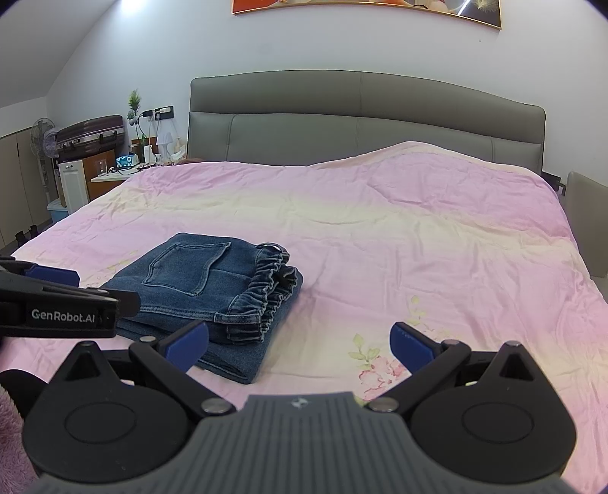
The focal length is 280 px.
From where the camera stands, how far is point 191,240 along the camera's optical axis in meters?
0.49

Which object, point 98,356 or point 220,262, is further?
point 220,262

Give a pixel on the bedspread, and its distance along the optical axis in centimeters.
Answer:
(418,236), 61.7 centimeters

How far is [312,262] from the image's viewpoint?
1.754 ft

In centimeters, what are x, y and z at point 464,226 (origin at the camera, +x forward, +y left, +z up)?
(66.5, -43.1, 8.0)

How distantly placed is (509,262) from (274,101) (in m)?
1.18

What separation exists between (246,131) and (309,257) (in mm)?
956

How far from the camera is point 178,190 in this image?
0.87 meters

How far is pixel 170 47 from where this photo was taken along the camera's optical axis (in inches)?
49.98

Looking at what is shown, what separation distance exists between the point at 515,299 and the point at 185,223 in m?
0.76

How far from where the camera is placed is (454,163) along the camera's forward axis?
87.8 centimetres

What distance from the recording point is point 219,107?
1.27m

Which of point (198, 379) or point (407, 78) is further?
point (407, 78)

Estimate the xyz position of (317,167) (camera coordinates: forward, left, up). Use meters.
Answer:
(1.142, -0.061, 0.373)

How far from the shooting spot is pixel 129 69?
4.512 ft

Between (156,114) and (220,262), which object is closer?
(220,262)

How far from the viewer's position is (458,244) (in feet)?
1.95

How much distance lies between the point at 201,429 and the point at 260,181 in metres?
0.91
